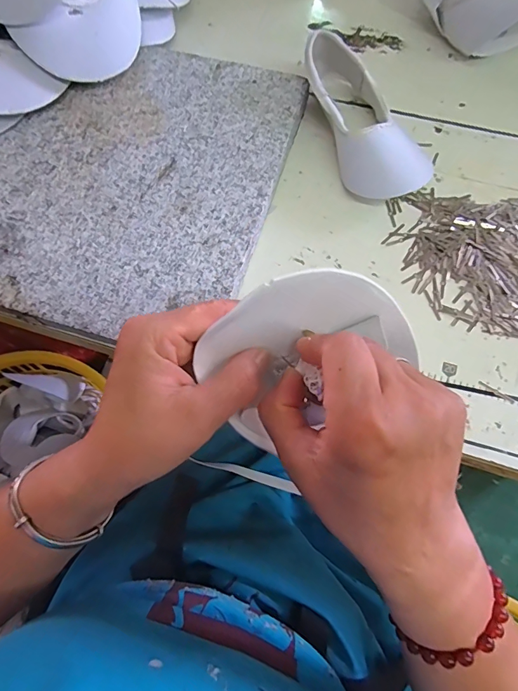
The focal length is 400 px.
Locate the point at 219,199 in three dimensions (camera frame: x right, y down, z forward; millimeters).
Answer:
(-34, -127, 352)

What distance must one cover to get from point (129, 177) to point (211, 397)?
0.849 ft

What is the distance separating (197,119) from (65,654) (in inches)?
16.10

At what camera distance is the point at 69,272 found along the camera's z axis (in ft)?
1.104

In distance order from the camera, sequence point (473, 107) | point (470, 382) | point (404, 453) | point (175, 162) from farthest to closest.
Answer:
1. point (473, 107)
2. point (175, 162)
3. point (470, 382)
4. point (404, 453)

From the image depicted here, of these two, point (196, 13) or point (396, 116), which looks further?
point (196, 13)

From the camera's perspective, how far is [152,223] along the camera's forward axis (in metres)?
0.348

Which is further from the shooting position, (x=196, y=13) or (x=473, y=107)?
(x=196, y=13)

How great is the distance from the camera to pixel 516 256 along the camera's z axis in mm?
349

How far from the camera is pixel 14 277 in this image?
0.337m

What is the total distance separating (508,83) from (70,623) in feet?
1.908

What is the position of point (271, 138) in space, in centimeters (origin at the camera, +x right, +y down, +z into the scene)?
(1.1, -18.9, 37.0)

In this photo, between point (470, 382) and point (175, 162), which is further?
point (175, 162)

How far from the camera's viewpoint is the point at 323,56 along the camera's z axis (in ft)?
1.234

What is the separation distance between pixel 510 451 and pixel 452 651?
0.519 feet

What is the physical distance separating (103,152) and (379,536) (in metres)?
0.381

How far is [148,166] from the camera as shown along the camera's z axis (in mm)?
367

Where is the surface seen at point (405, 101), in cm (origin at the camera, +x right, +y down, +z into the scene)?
(14.6, -24.3, 40.3)

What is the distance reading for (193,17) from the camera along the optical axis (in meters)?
0.449

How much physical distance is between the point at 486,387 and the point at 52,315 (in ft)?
1.152

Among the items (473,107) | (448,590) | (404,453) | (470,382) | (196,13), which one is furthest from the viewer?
(196,13)

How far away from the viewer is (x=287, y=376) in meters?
0.216

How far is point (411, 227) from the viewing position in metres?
0.365
